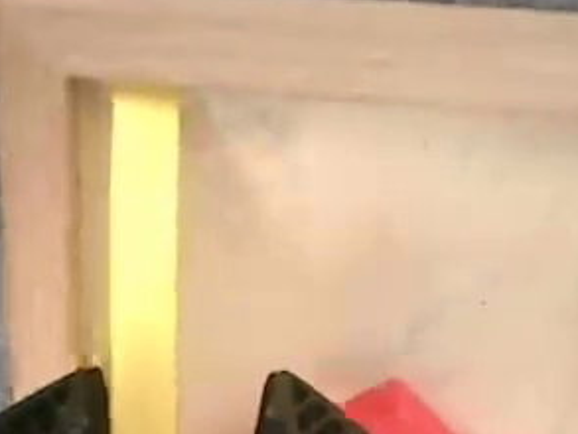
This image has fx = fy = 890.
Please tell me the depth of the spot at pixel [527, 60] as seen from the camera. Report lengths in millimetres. ~111 millimetres.
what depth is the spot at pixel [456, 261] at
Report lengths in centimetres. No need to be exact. ~13 centimetres.
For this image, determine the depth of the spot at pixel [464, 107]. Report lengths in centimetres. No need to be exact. ~12 centimetres.
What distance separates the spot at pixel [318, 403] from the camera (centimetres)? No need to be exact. ~12 centimetres.
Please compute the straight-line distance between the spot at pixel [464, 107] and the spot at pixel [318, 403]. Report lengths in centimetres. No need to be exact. ~4 centimetres.
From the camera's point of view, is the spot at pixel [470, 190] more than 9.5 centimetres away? Yes.
